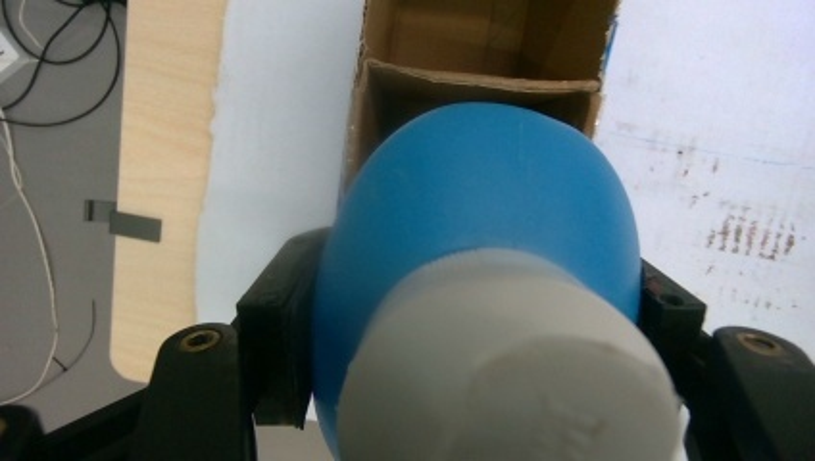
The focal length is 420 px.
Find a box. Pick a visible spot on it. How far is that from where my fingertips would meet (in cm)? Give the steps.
Where the fingertips would meet: pixel (443, 258), depth: about 11.4 cm
Box: pixel (510, 52), depth: about 31.5 cm
Ahead = object depth - fingertip depth = 31.5 - 11.4 = 20.1 cm
Right of the fingertips: about 6.8 cm
Down from the fingertips: about -14.2 cm
Straight-line distance = sqrt(ahead^2 + right^2 + down^2) = sqrt(20.1^2 + 6.8^2 + (-14.2)^2) = 25.5 cm
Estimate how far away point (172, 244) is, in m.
0.366
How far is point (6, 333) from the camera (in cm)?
107.7
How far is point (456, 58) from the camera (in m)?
0.316
